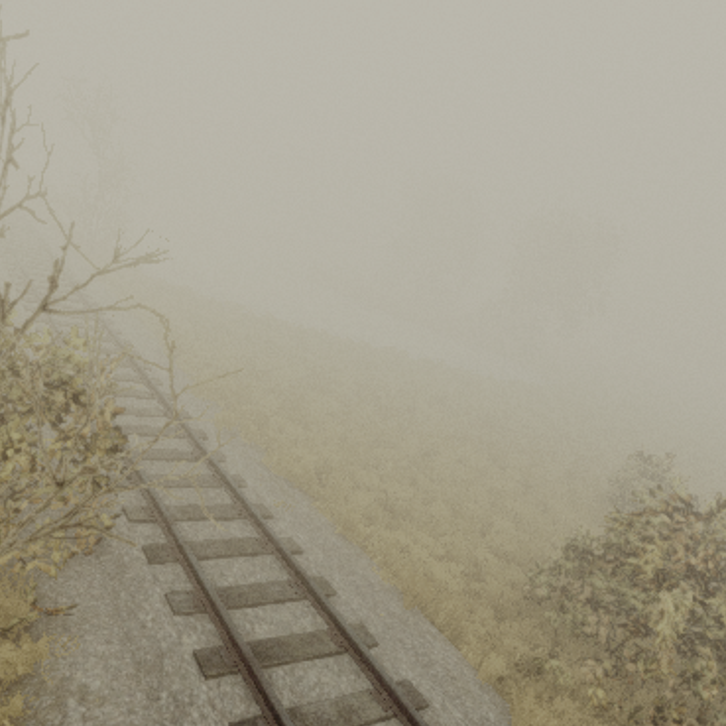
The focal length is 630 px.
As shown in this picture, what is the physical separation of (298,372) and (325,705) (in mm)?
14823

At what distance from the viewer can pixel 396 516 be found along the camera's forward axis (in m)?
14.2

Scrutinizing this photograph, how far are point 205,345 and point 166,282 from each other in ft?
36.3

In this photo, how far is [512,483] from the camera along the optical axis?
17365 mm

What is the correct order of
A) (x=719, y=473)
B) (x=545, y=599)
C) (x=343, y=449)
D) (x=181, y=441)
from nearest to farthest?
(x=545, y=599), (x=181, y=441), (x=343, y=449), (x=719, y=473)

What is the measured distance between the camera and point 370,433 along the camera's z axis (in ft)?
59.0

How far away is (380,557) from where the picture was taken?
37.0 ft

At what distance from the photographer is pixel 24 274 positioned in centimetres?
2097

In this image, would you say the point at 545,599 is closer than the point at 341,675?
No

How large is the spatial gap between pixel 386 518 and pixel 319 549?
3277mm

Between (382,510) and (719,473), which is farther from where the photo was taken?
(719,473)

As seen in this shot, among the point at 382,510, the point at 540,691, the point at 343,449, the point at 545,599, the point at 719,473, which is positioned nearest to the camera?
the point at 540,691

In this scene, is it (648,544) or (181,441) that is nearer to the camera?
(648,544)

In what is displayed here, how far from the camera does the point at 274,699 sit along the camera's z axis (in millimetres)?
6822

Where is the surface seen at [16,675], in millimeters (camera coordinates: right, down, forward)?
(-3666, 3284, 6716)

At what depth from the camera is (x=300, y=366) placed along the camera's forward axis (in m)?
22.4

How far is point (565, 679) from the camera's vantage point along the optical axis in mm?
9655

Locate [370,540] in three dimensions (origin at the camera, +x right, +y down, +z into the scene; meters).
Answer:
(0.12, 3.35, 12.27)

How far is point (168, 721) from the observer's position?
21.5ft
